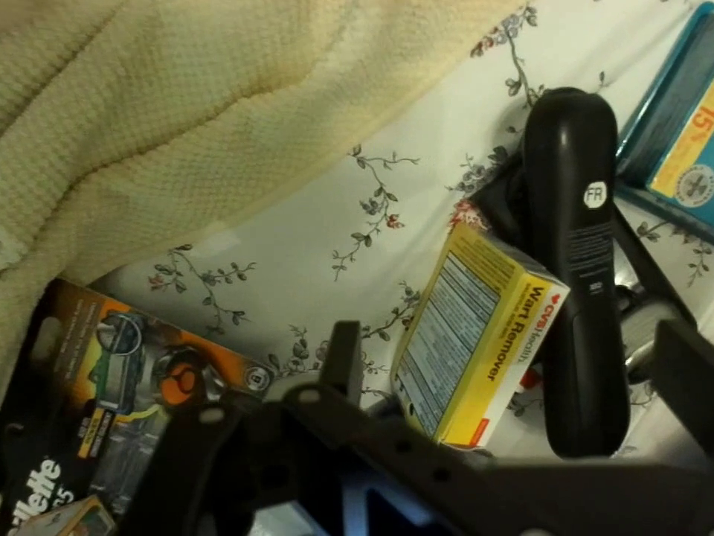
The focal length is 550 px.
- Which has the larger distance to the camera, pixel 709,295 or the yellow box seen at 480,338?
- Pixel 709,295
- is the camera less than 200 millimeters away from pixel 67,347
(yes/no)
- No
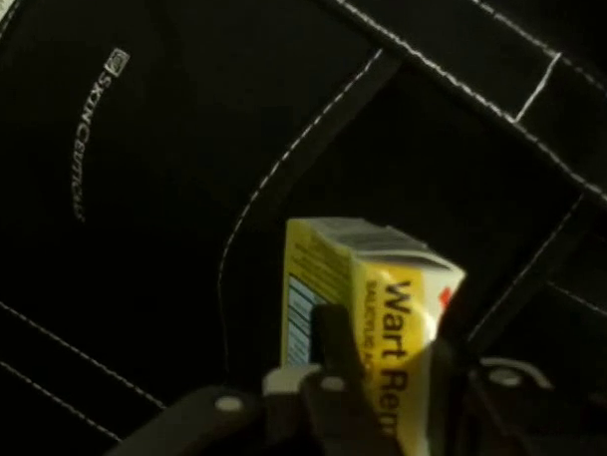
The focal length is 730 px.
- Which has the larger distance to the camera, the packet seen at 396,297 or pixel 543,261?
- Pixel 543,261
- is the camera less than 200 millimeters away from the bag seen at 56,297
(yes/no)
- No
